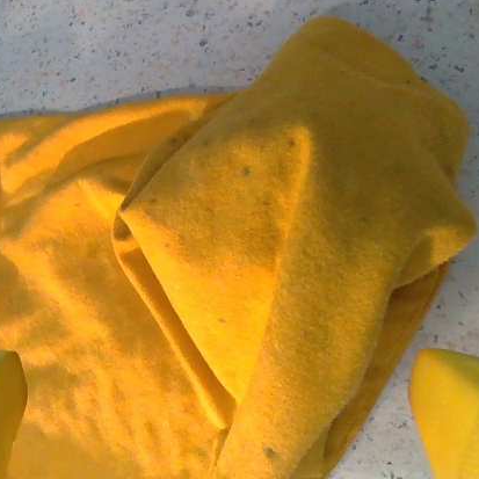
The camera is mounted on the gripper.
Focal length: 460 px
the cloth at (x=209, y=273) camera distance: 14.9cm.
